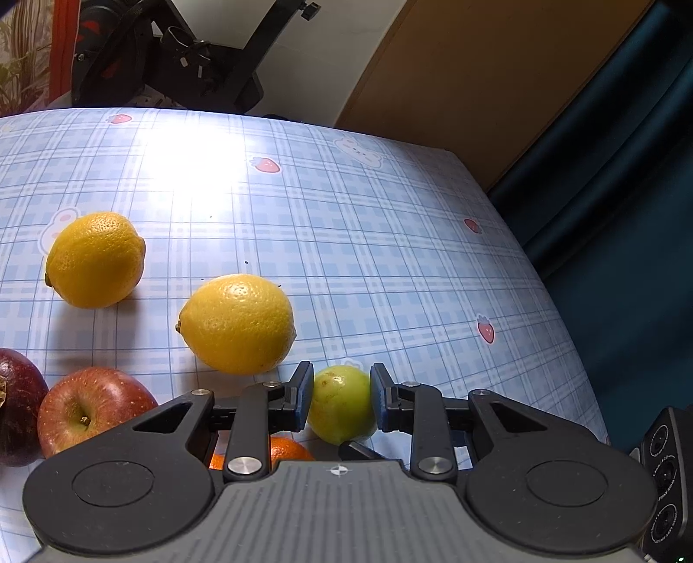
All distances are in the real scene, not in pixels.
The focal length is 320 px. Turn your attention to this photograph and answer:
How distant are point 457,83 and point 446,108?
0.165 ft

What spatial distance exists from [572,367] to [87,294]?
49.4cm

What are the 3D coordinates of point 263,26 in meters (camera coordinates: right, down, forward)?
(-0.189, -0.654, 0.578)

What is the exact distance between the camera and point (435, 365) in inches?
9.66

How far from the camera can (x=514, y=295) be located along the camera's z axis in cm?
35.0

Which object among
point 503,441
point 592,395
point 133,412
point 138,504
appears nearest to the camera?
point 138,504

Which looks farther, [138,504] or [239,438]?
[239,438]

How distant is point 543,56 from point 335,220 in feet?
1.474

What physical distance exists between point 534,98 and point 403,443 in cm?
54.4

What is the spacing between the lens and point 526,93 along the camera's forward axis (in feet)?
1.284

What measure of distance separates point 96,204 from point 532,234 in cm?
63.4

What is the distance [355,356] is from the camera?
221 mm

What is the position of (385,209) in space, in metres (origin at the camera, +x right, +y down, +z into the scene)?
(0.047, -0.086, 0.325)

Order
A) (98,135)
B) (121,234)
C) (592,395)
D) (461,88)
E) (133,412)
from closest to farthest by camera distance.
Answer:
1. (133,412)
2. (121,234)
3. (98,135)
4. (592,395)
5. (461,88)

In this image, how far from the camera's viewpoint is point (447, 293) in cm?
29.6

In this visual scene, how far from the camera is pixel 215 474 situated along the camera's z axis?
60 mm

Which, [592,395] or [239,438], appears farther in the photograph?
[592,395]

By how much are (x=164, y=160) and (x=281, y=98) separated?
0.957 meters

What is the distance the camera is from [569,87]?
35.3 centimetres

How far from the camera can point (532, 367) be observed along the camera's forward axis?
29.9 centimetres

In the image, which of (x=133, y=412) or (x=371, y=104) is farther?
(x=371, y=104)

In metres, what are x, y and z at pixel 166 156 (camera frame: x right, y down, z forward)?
(-0.157, -0.124, 0.245)

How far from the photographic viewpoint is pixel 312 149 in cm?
33.5
